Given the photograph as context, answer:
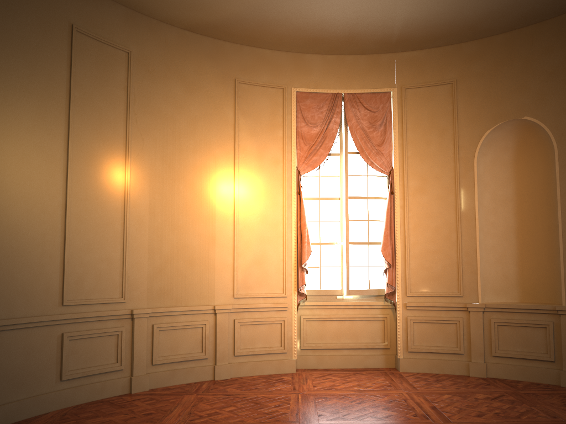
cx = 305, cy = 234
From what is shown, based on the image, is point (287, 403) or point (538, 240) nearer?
point (287, 403)

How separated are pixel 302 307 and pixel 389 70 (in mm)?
3419

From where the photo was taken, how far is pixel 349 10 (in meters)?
5.61

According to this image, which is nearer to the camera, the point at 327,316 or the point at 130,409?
the point at 130,409

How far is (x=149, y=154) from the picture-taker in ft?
18.4

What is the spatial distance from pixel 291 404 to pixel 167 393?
4.63 ft

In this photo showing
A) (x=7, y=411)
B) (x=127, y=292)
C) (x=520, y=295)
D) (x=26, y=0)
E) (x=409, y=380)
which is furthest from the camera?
(x=520, y=295)

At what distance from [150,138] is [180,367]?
267 centimetres

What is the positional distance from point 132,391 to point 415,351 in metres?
3.42

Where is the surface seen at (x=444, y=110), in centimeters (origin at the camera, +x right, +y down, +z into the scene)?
(181, -163, 642)

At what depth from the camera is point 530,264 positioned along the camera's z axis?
620cm

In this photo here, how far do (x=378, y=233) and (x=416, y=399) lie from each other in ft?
8.09

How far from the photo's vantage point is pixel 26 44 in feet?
14.7

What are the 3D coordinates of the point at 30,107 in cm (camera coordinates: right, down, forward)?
(-252, -116, 449)

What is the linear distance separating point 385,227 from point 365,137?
1260 mm

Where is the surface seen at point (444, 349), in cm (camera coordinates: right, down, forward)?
(175, 145, 618)

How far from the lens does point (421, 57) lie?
6.57m

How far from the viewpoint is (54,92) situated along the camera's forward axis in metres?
4.74

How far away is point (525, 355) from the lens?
226 inches

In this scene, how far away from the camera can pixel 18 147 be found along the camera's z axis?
4367 millimetres

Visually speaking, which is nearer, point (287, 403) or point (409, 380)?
point (287, 403)

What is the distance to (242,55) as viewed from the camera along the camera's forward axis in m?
6.41

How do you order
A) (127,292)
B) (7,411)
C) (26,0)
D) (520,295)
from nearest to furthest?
(7,411), (26,0), (127,292), (520,295)
